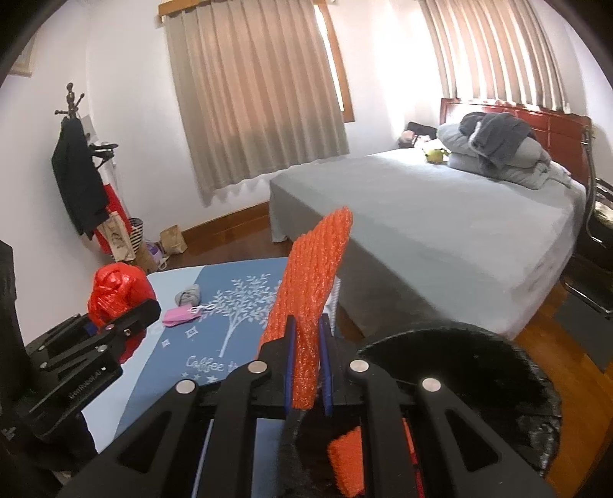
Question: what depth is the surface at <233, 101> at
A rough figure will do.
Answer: About 1694 mm from the camera.

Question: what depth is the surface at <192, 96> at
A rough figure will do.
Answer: About 1515 mm from the camera.

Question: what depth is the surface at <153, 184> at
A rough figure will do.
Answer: About 1799 mm from the camera.

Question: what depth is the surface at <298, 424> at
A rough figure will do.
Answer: About 215 mm from the camera.

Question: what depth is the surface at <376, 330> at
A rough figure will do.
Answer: About 759 mm from the camera.

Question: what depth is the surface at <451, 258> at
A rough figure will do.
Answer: About 495 mm from the camera.

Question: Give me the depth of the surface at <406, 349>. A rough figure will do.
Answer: Maybe 295 mm.

